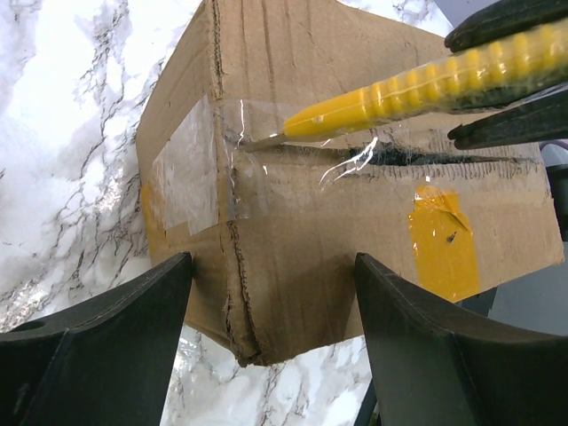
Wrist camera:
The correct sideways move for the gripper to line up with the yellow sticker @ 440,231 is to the right.
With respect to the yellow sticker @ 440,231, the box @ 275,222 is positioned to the left in the frame.
